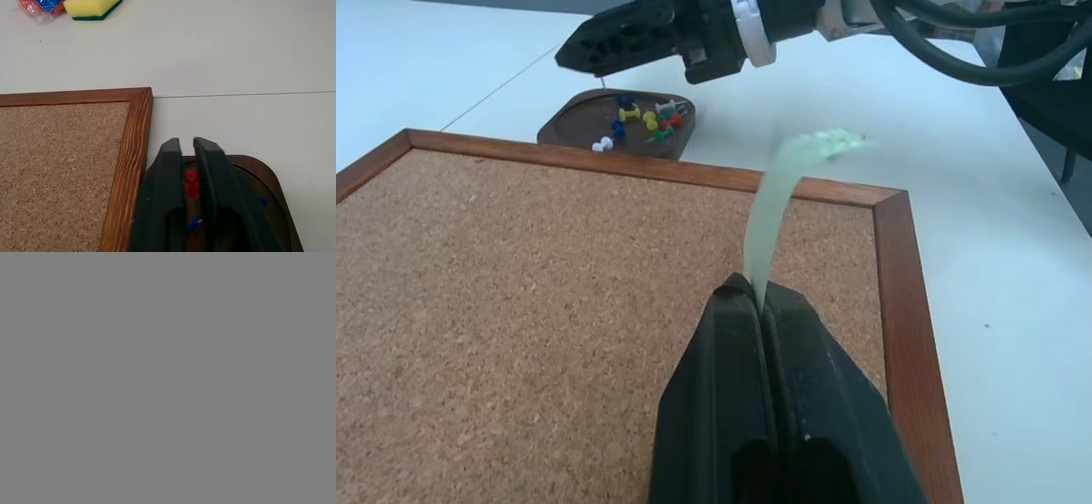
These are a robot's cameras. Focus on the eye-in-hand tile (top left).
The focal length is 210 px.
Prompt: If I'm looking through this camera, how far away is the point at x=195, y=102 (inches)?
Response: It's about 8.0 inches away.

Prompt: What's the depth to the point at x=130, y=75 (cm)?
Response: 24.3 centimetres from the camera.

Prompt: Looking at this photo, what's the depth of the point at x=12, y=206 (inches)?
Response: Roughly 5.4 inches.

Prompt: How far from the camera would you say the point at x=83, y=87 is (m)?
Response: The depth is 0.234 metres.

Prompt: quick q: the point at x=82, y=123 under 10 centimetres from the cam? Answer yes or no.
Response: no

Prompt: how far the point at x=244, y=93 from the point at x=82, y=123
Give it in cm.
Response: Approximately 15.8 centimetres.

